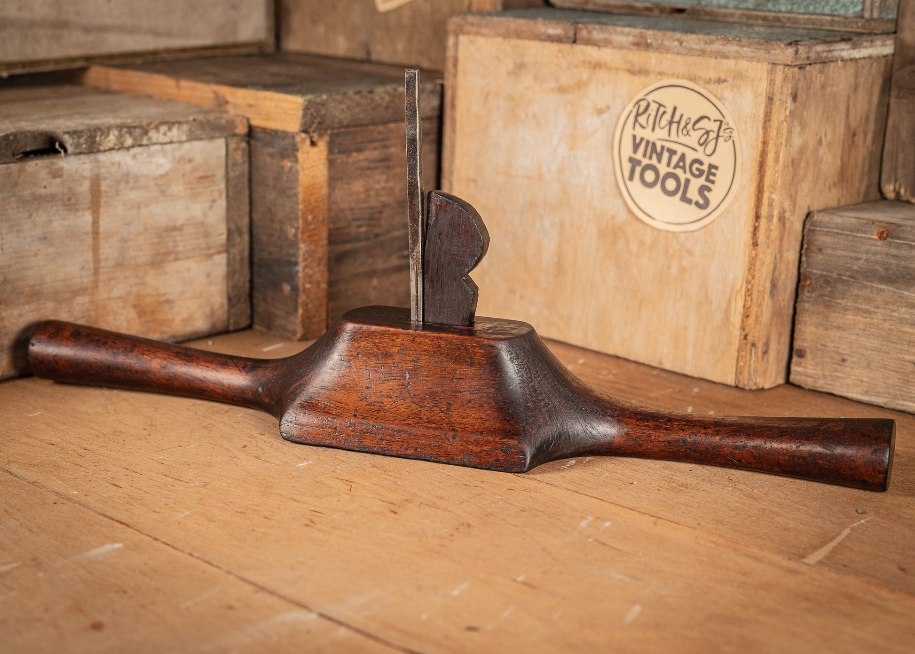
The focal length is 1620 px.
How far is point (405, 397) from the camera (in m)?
0.76
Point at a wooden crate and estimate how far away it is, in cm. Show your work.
Location: (582, 203)
Edge pixels: (443, 163), (875, 192)
Span in pixels = √((875 − 443)² + (192 − 163)²) = 433 px
True span ≈ 24.1 cm
Depth = focal length × true span ÷ span in pixels = 1620 × 24.1 ÷ 433 = 90.2 cm
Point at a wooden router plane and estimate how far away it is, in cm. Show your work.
Location: (457, 378)
Edge pixels: (41, 326), (893, 442)
Span in pixels = √((893 − 41)² + (442 − 326)²) = 860 px
True span ≈ 40.6 cm
Depth = focal length × true span ÷ span in pixels = 1620 × 40.6 ÷ 860 = 76.5 cm
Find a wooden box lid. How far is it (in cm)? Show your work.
Location: (675, 34)
Edge pixels: (448, 23), (891, 49)
Span in pixels = √((891 − 448)² + (49 − 23)²) = 444 px
True span ≈ 24.1 cm
Depth = focal length × true span ÷ span in pixels = 1620 × 24.1 ÷ 444 = 87.9 cm
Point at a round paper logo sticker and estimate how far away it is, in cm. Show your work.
Location: (677, 155)
Edge pixels: (670, 80), (682, 230)
Span in pixels = √((682 − 670)² + (230 − 80)²) = 150 px
True span ≈ 8.2 cm
Depth = focal length × true span ÷ span in pixels = 1620 × 8.2 ÷ 150 = 88.6 cm
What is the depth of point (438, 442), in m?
0.76
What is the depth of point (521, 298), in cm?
96.5
